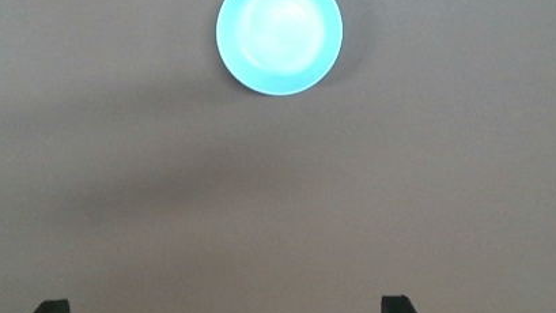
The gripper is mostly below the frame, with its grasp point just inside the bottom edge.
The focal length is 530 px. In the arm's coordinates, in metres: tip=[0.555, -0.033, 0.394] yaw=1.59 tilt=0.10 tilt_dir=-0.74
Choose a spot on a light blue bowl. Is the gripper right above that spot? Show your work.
Light blue bowl: at (280, 23)
Going straight down, the gripper lands at: (273, 101)
Gap right in the picture ≈ 0.008 m
Gap up in the picture ≈ 0.080 m
Picture right, in the arm's axes = (cos(yaw), sin(yaw)) = (cos(1.59), sin(1.59)) = (-0.019, 1.000)
Picture up, in the arm's axes = (-sin(yaw), cos(yaw)) = (-1.000, -0.019)
Move = gap right * picture right + gap up * picture up = 0.008 * (-0.019, 1.000) + 0.080 * (-1.000, -0.019) = (-0.080, 0.006) m
Target = tip + move = (0.555, -0.033) + (-0.080, 0.006) = (0.475, -0.027) m
Distance to move = sqrt((-0.080)^2 + 0.006^2) = 0.080 m
Lined up (within 0.02 m)? 0.080 >= 0.02, so no
